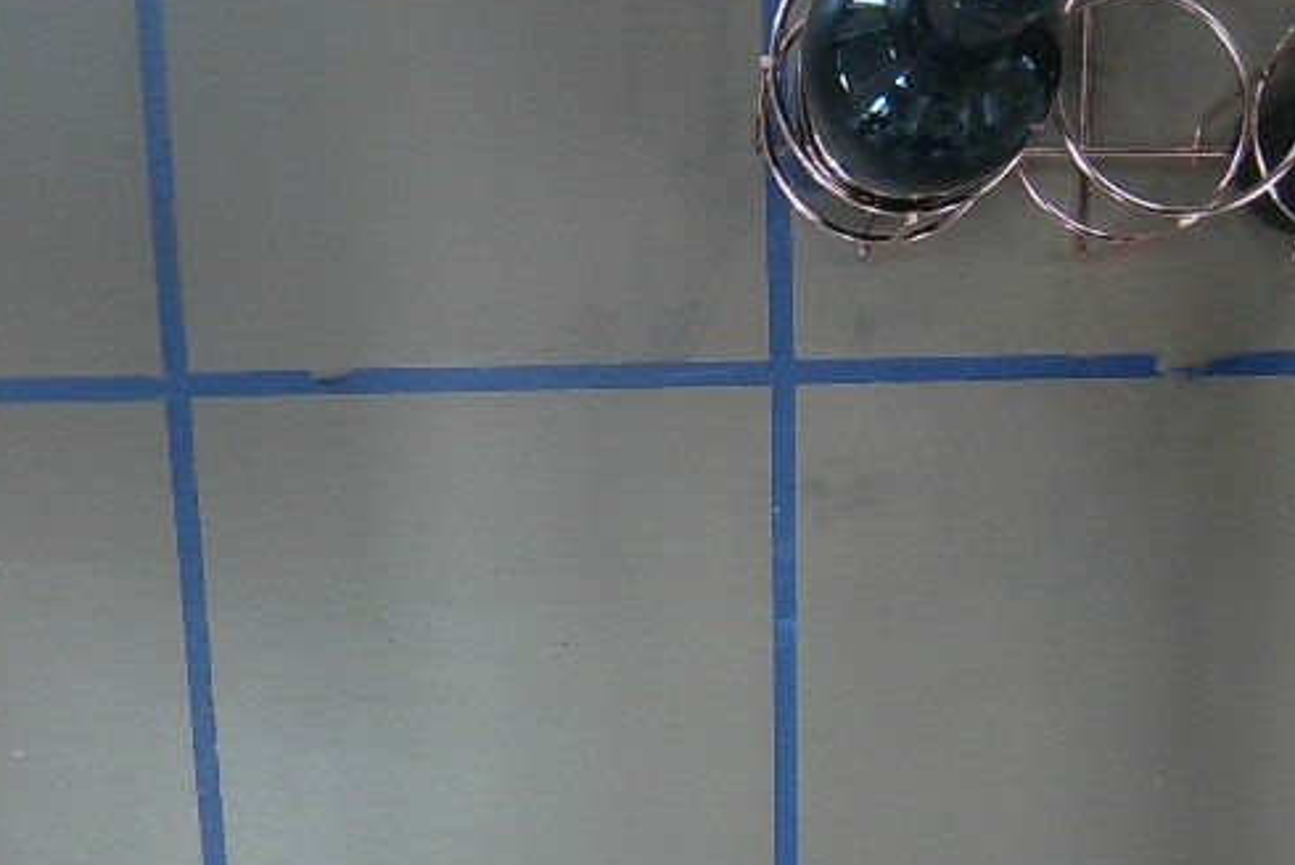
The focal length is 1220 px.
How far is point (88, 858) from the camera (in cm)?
52.3
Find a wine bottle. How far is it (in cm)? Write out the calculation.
Pixel: (926, 80)
Opposite edges: (807, 97), (1050, 97)
Apparent span = 1050 − 807 = 243 px
Actual span ≈ 6.5 cm
Distance from the camera = focal length × actual span ÷ apparent span = 1220 × 6.5 ÷ 243 = 32.6 cm
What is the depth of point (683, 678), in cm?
51.7
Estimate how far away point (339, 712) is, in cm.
51.5
